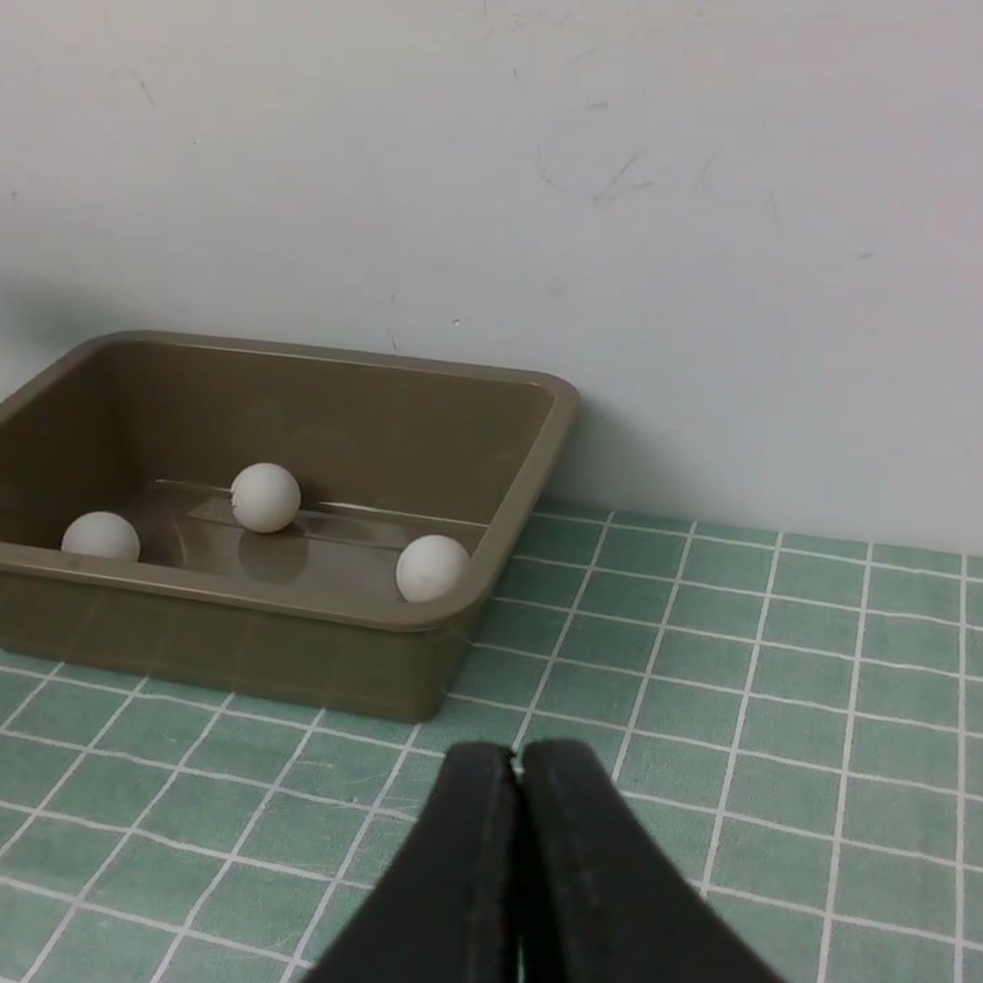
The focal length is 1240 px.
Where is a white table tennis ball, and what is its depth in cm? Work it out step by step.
Pixel: (266, 489)
Opposite edges: (266, 463), (266, 533)
Size in the image = 533 − 463 = 70 px
Physical size ≈ 4.0 cm
Distance from the camera = focal length × physical size ÷ size in the image = 1240 × 4.0 ÷ 70 = 70.9 cm
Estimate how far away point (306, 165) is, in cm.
68.3
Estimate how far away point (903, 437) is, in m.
0.666
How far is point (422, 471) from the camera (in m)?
0.726
